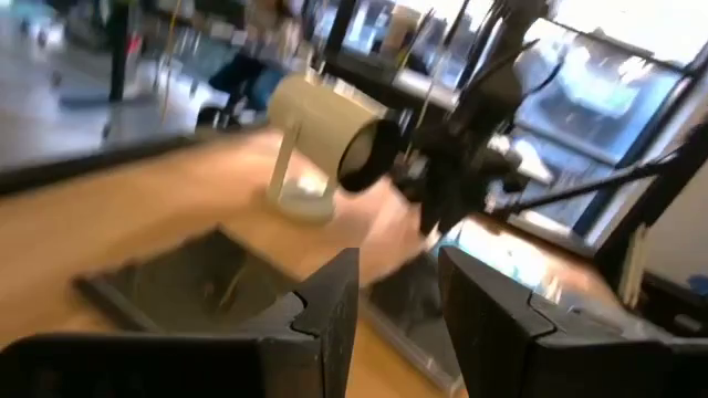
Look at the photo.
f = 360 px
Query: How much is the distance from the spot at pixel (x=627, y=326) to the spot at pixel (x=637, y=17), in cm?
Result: ~320.3 centimeters
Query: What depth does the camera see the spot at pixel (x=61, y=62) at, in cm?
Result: 287.2 centimeters.
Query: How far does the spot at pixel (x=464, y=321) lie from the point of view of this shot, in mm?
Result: Looks like 85 millimeters.
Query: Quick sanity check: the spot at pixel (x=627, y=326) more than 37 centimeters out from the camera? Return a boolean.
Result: True
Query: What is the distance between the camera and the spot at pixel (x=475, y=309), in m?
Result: Somewhere near 0.079 meters.
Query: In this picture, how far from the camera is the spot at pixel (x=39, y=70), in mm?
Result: 2594 millimeters, roughly.
